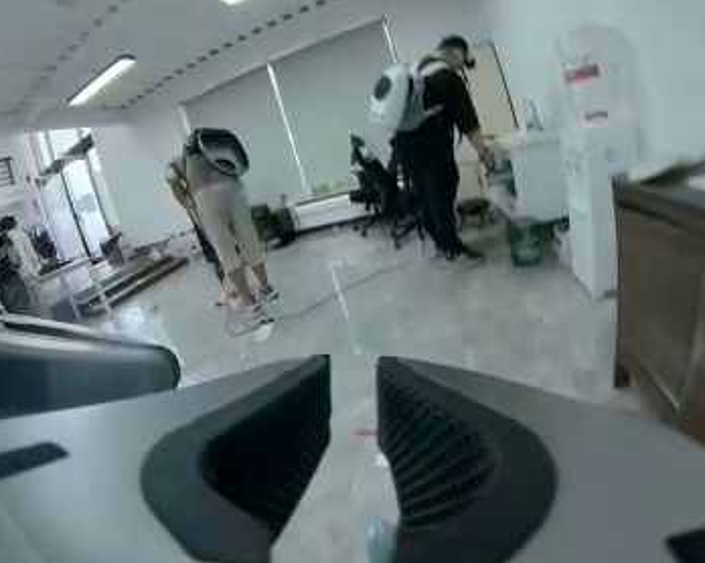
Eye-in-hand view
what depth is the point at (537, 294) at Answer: It's 1.625 meters away.
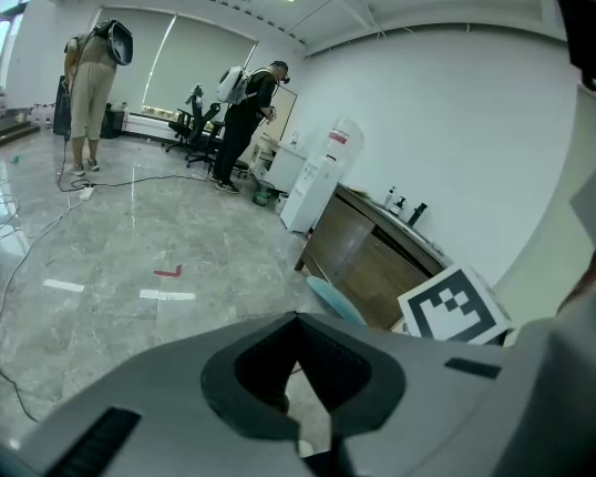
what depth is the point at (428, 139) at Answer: It's 0.957 meters away.
